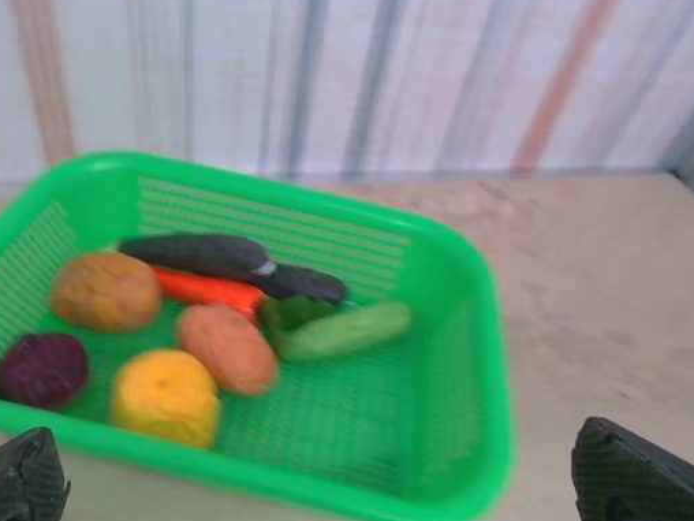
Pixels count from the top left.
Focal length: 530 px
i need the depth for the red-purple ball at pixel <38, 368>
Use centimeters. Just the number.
33.9
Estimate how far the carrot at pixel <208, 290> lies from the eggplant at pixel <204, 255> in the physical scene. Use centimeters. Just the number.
3.0
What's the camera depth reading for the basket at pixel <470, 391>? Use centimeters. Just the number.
36.9
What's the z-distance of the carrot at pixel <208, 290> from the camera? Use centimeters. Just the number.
43.9
